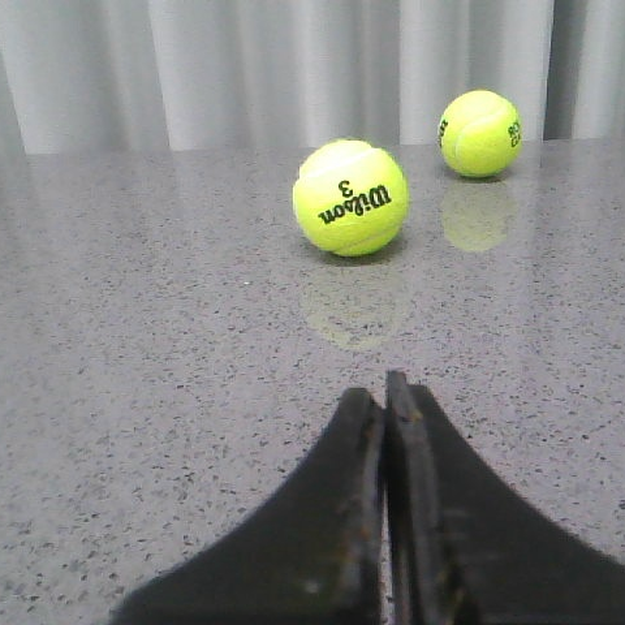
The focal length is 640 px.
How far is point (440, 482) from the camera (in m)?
0.079
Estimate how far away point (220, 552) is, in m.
0.062
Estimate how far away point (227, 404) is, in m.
0.254
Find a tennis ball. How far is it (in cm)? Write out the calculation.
Position in the image: (350, 188)
Edges: (350, 139), (350, 255)
Apparent size = 255 - 139 = 116 px
Actual size ≈ 6.5 cm
Depth = focal length * actual size / apparent size = 640 * 6.5 / 116 = 35.9 cm
